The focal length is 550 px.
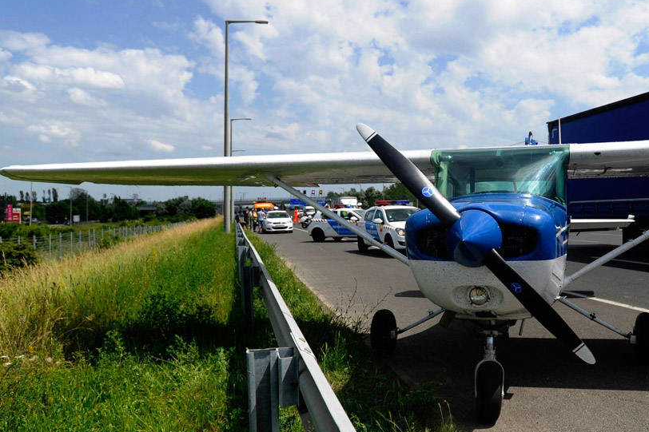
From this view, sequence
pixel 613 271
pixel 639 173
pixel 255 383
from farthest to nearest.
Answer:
1. pixel 613 271
2. pixel 639 173
3. pixel 255 383

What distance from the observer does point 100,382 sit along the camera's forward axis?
15.0 feet

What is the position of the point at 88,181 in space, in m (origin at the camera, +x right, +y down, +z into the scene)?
(-3.16, -0.47, 8.44)

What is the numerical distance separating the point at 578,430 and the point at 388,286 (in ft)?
24.7

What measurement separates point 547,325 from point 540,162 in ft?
5.28

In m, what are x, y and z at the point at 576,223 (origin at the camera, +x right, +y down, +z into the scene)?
(3.20, 0.10, 6.51)

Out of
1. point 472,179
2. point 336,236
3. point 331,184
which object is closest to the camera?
point 472,179

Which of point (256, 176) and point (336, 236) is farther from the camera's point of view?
point (336, 236)

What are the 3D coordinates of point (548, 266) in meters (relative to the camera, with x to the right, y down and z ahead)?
(1.61, 0.36, 3.72)

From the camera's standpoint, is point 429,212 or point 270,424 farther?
point 429,212

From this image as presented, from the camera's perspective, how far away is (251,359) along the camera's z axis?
2.33m

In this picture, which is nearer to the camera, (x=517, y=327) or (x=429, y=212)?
(x=429, y=212)

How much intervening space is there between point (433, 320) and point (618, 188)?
1035 centimetres

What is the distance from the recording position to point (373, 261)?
53.2 feet

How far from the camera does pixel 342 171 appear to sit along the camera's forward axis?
689 centimetres

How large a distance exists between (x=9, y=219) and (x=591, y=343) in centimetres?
6232

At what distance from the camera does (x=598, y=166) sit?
553 centimetres

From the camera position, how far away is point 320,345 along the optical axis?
5641mm

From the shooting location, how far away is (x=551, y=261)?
3.75 metres

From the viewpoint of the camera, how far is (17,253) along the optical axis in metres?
14.6

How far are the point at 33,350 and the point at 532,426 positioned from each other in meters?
4.29

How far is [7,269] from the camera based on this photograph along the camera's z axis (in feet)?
40.1

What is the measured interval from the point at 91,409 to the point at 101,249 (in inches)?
626
